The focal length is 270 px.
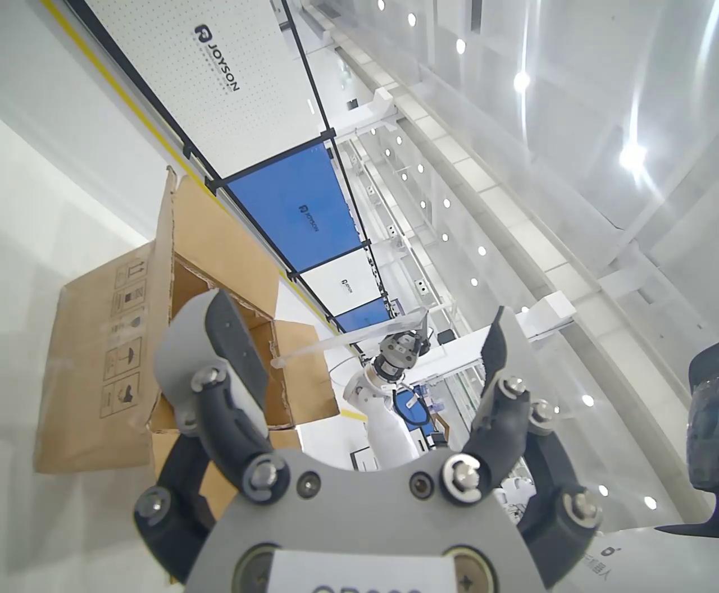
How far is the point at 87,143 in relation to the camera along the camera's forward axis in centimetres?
116.2

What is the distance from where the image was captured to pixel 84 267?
1.252ft

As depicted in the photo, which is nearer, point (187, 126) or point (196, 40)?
point (196, 40)

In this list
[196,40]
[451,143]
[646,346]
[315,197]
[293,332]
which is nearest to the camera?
[293,332]

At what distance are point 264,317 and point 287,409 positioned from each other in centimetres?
19.0

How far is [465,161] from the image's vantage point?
7.54 metres

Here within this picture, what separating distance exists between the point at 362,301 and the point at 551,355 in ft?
20.41

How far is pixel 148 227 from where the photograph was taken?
139.2 centimetres

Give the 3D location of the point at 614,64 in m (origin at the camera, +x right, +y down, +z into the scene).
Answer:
(3.559, -3.337, 3.360)

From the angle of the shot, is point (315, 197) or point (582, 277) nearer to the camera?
point (315, 197)

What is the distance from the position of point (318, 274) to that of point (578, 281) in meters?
6.76

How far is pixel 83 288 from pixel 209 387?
0.42 meters

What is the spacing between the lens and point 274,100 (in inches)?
74.24

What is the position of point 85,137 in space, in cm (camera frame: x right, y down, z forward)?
(-133.4, -75.4, 115.8)

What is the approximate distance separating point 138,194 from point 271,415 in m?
1.59

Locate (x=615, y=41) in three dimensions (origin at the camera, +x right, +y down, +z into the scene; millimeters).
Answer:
(3397, -3485, 3106)

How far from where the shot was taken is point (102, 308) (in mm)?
314

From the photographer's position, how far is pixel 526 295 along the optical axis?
756.0cm

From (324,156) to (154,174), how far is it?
1.32 meters

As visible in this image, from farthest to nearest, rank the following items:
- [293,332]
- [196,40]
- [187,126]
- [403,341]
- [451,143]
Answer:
[451,143], [187,126], [196,40], [293,332], [403,341]

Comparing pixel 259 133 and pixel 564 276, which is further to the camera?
pixel 564 276

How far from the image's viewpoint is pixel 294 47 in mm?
1717

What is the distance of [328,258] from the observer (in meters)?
3.46
